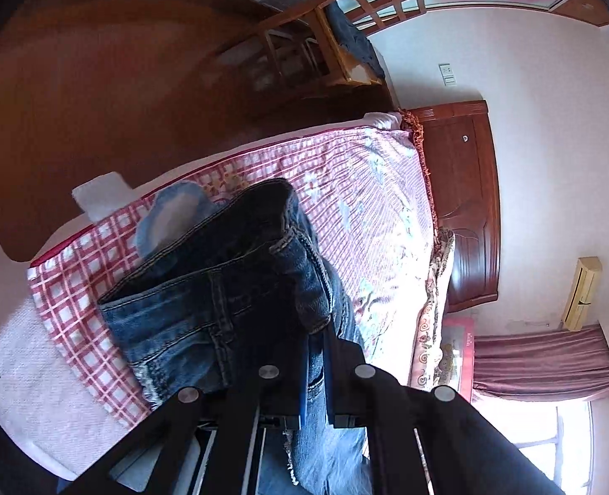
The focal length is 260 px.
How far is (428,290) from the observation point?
4.127ft

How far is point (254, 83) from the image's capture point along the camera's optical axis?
3.341 feet

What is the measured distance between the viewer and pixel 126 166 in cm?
58.6

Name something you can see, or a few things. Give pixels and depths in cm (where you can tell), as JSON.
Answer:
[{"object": "blue denim pants", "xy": [228, 296], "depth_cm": 17.9}, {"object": "wooden chair", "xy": [327, 45], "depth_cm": 64.9}, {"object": "dark wooden headboard", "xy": [467, 212], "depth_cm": 164.1}, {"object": "floral pillow", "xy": [434, 312], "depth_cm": 116.6}, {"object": "maroon curtain", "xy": [542, 363]}, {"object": "red-and-white checked sheet", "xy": [73, 296]}]

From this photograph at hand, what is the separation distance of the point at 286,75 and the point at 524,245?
2.137m

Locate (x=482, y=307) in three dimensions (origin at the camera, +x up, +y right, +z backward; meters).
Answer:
(-0.561, 1.717, -2.015)

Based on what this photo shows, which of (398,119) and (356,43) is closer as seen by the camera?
(356,43)

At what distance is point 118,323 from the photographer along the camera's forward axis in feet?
0.390

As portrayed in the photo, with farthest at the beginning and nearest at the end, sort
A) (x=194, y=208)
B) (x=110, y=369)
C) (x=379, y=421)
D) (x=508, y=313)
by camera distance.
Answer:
(x=508, y=313)
(x=194, y=208)
(x=110, y=369)
(x=379, y=421)

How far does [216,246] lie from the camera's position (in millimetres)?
183

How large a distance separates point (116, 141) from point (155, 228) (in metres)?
0.662

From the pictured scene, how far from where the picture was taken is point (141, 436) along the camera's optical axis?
45mm

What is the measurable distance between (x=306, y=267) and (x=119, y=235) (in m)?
0.118

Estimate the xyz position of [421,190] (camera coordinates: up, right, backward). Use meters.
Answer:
(0.299, 0.601, -1.215)

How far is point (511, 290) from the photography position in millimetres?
1795

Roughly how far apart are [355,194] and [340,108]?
3.802 feet

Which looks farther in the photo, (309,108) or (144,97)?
(309,108)

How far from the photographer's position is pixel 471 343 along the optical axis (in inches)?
65.55
